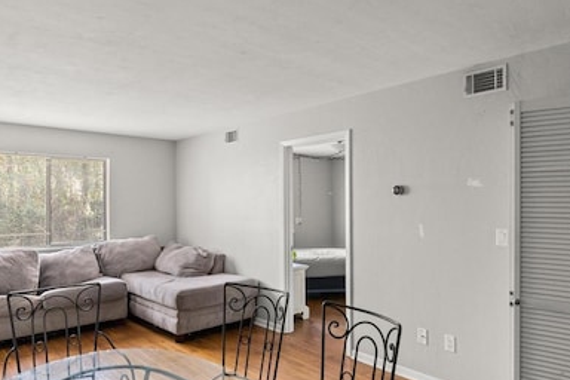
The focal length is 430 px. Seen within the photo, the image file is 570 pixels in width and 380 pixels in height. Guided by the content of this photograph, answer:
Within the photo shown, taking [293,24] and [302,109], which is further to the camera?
[302,109]

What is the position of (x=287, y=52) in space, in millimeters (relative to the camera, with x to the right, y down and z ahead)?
(8, -893, 2833)

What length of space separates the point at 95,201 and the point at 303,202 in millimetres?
3689

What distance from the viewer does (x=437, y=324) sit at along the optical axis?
130 inches

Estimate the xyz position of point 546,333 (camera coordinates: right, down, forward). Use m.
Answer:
(1.47, 0.81, 2.47)

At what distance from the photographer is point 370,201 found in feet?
12.4

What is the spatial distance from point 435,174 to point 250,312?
2.63m

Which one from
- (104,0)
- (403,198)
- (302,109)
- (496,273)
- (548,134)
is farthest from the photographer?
(302,109)

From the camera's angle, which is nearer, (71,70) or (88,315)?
(71,70)

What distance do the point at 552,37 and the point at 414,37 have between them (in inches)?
32.4

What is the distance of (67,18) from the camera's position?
2218 millimetres

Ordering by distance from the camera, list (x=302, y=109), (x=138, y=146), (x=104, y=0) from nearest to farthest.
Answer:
(x=104, y=0) → (x=302, y=109) → (x=138, y=146)

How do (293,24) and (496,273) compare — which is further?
(496,273)

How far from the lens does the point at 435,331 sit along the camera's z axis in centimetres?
331

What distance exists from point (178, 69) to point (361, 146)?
171 cm

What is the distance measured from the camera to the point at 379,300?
12.0ft

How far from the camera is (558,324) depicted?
2.44 m

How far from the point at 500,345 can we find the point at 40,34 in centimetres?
351

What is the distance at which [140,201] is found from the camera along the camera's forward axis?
609 centimetres

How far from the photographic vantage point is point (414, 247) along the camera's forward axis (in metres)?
3.46

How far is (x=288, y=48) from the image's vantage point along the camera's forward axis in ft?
9.04

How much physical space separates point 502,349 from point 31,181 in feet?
17.3

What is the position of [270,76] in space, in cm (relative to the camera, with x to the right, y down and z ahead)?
(-12, -88, 335)
